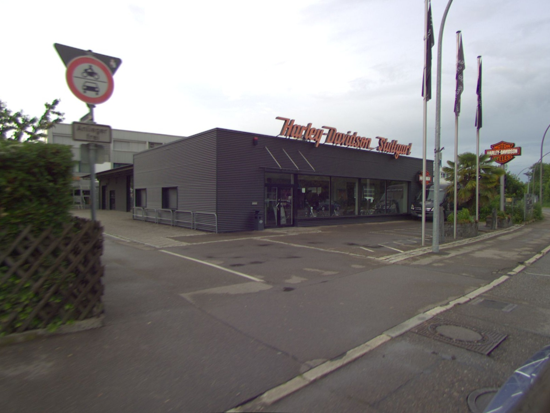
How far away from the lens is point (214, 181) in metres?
14.7

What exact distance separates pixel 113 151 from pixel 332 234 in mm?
42203

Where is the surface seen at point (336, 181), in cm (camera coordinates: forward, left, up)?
(2367, -416, 163)

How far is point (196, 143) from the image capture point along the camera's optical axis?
51.6 feet

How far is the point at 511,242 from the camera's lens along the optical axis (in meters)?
13.2

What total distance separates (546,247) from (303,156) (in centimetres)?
1020

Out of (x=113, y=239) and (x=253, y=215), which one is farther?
(x=253, y=215)

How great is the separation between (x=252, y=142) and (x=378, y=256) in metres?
8.60

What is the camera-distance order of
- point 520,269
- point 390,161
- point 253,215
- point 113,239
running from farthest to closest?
1. point 390,161
2. point 253,215
3. point 113,239
4. point 520,269

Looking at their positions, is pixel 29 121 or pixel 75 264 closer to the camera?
pixel 75 264

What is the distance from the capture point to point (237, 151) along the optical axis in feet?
49.2

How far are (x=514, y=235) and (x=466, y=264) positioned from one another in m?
9.24

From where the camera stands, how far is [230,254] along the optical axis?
901 cm

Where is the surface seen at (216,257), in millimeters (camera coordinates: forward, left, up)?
(8521, 1477, -1239)

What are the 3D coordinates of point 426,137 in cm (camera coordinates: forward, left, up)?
(1149, -493, 216)

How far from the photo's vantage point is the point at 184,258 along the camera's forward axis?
8.30 meters

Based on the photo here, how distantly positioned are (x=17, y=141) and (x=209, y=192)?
11334mm

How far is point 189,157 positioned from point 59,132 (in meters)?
36.2

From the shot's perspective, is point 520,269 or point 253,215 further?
point 253,215

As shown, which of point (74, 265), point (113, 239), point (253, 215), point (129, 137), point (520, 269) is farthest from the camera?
point (129, 137)

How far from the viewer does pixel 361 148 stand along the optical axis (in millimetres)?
20960

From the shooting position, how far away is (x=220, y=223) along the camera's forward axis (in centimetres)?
1450

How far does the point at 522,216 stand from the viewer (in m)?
24.8
